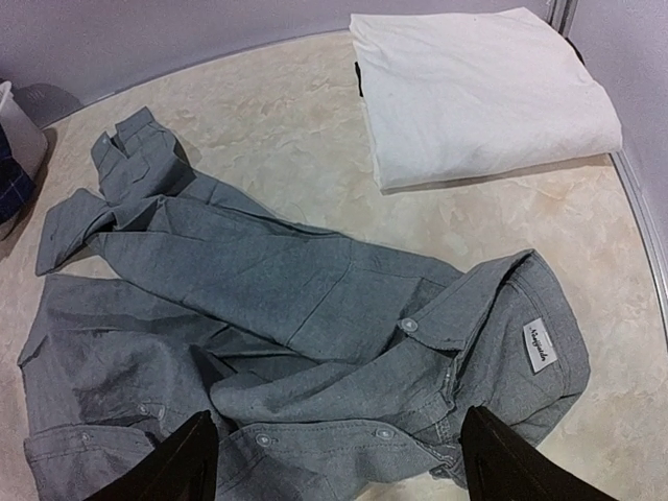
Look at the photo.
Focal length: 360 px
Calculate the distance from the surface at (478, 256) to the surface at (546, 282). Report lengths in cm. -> 7.2 centimeters
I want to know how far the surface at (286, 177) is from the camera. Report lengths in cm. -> 35.5 centimeters
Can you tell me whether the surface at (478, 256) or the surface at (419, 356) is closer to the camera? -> the surface at (419, 356)
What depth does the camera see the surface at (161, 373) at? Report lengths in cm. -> 24.1 centimeters
